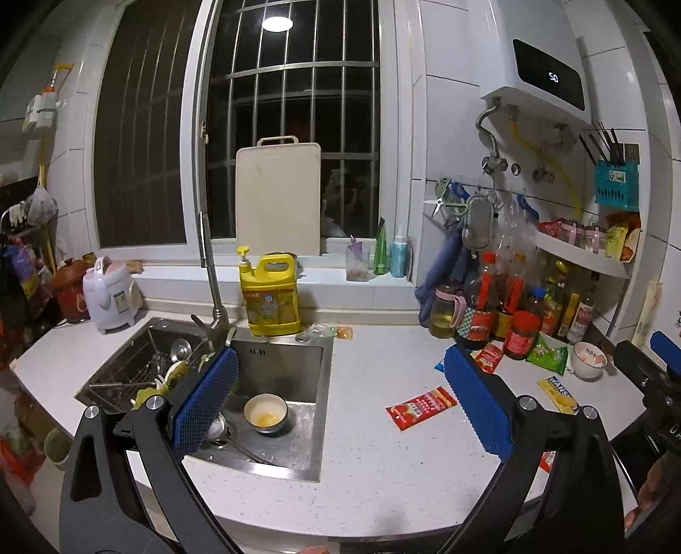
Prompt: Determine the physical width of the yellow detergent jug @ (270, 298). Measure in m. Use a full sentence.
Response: The real-world width of the yellow detergent jug @ (270, 298) is close to 0.140m.

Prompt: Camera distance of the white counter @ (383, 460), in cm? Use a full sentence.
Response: Seen from the camera, the white counter @ (383, 460) lies at a depth of 34.6cm.

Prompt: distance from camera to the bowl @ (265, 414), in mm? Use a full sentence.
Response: From where the picture was taken, the bowl @ (265, 414) is about 634mm away.

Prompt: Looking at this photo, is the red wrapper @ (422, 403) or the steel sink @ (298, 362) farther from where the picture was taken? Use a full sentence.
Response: Of the two, the red wrapper @ (422, 403) and the steel sink @ (298, 362), the farther is the steel sink.

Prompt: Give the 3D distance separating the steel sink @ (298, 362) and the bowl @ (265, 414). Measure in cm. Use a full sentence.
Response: The distance of the steel sink @ (298, 362) from the bowl @ (265, 414) is about 18.1cm.

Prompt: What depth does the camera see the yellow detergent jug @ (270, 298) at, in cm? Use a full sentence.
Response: Looking through the camera, the yellow detergent jug @ (270, 298) is about 63.3cm away.

